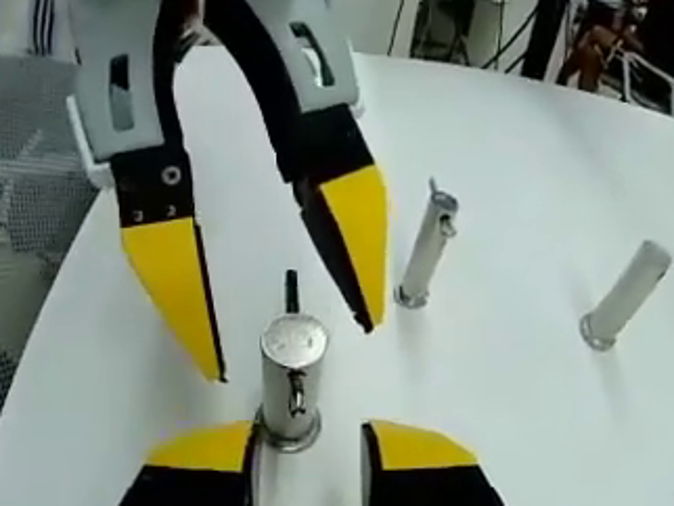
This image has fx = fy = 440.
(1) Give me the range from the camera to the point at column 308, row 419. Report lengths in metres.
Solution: roughly 0.153 metres
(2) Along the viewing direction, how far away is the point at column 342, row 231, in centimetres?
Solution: roughly 12.7 centimetres
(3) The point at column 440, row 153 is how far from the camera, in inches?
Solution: roughly 13.4 inches
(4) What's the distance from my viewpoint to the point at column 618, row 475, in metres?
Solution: roughly 0.162 metres
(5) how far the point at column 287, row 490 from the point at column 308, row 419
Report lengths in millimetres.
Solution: roughly 31 millimetres
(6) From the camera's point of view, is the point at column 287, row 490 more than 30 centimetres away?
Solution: no
